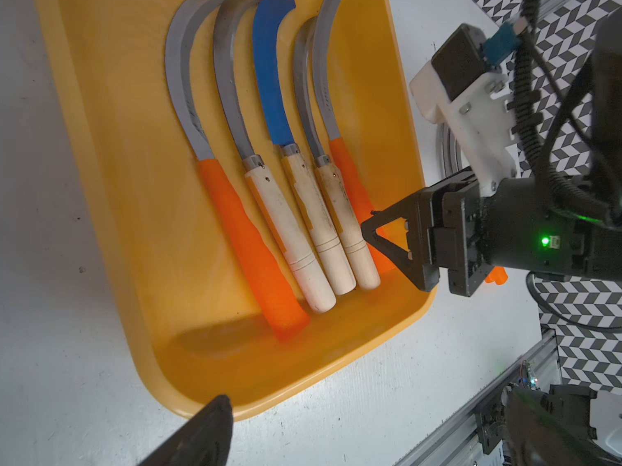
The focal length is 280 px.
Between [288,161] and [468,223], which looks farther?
[288,161]

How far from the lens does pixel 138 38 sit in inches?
8.65

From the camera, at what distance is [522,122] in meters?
0.15

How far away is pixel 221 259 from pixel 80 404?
0.11 meters

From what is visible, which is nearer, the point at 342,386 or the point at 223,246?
the point at 223,246

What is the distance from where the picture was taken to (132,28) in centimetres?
21.8

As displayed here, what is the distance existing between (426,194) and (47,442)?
0.852 feet

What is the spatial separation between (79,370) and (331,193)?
0.21 m

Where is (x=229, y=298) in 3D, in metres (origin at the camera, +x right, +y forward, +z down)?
(-0.063, 0.231, 0.050)

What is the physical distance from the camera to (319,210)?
24.8 cm

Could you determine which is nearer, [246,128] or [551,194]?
[551,194]

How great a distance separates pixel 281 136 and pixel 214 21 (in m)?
0.10

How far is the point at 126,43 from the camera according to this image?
0.21 m

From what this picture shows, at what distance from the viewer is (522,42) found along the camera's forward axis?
0.470ft

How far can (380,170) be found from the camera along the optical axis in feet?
0.96

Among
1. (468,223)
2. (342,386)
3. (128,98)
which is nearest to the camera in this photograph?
(468,223)

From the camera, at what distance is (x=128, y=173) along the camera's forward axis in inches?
8.10

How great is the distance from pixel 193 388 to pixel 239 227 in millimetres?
108

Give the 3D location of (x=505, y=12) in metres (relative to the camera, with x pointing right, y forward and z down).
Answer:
(0.435, 0.574, -0.464)

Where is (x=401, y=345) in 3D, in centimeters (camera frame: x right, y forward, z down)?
(11.3, 32.8, 13.1)

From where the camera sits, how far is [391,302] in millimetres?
259

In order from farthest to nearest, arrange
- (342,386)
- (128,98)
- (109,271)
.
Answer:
(342,386) > (128,98) > (109,271)
